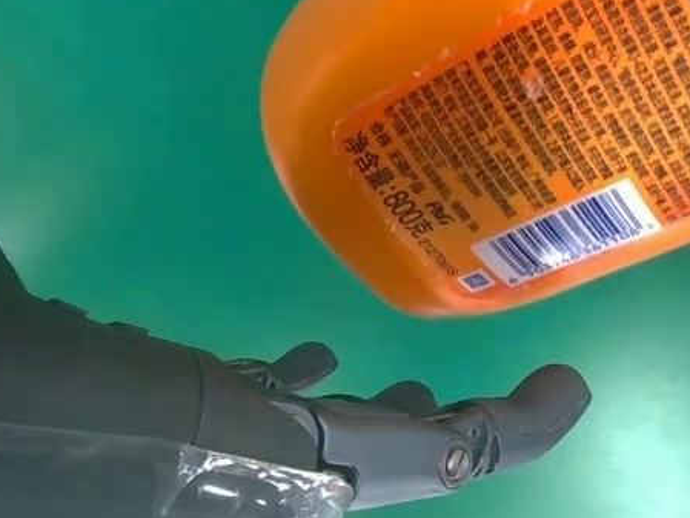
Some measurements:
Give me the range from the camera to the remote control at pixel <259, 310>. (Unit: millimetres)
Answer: remote control not visible
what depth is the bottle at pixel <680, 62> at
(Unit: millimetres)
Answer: approx. 98 mm
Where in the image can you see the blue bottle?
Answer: not found
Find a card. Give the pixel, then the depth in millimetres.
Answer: not in view
